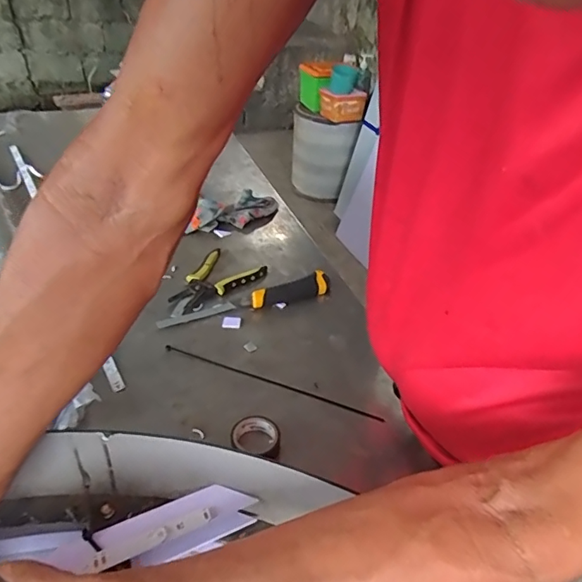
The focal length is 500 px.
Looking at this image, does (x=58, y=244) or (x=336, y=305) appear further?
(x=336, y=305)

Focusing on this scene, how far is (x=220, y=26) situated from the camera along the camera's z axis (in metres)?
0.226

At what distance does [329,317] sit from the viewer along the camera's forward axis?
0.741 meters

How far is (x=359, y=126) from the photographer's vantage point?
2.630 meters

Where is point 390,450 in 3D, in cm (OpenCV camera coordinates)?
(11.2, 18.0, 56.4)

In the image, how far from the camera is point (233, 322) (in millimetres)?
719

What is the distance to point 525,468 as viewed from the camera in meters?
0.263

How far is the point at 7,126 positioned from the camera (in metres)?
1.340

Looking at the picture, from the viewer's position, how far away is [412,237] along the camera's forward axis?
31.8 cm

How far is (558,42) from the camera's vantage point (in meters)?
0.176

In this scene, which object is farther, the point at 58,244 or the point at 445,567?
the point at 58,244

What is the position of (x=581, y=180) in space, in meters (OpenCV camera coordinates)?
(0.117, -0.044, 0.201)

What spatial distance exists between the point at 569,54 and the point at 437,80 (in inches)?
2.86

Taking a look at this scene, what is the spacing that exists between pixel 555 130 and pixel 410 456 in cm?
44.1

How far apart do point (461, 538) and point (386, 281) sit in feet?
0.615

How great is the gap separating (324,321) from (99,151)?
50.4 centimetres

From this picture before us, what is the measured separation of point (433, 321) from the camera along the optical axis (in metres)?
0.340

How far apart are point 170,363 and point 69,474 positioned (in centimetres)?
26.3

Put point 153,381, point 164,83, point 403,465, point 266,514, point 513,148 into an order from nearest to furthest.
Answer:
point 513,148
point 164,83
point 266,514
point 403,465
point 153,381

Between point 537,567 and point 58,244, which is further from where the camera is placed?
point 58,244

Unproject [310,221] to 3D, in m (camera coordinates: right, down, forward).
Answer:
(0.099, -0.356, 2.562)

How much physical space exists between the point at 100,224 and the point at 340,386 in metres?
0.434

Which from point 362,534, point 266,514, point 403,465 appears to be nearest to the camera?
point 362,534
